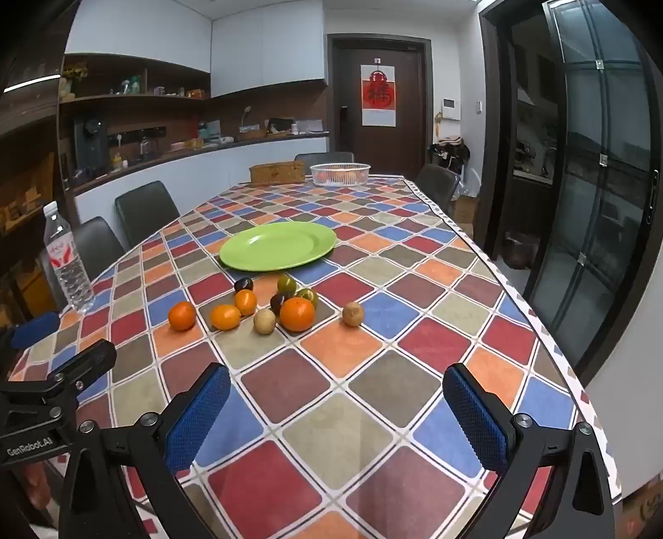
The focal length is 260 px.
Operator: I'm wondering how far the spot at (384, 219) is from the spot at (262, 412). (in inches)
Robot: Looks like 21.0 inches.
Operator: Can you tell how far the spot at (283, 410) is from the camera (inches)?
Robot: Roughly 7.9 inches from the viewpoint.
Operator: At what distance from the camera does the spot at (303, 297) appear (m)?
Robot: 0.310 metres, roughly.
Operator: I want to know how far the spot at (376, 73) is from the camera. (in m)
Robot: Maybe 1.998 metres.
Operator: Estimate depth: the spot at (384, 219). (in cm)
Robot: About 62.8 centimetres from the camera.
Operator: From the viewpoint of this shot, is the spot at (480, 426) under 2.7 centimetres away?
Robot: no
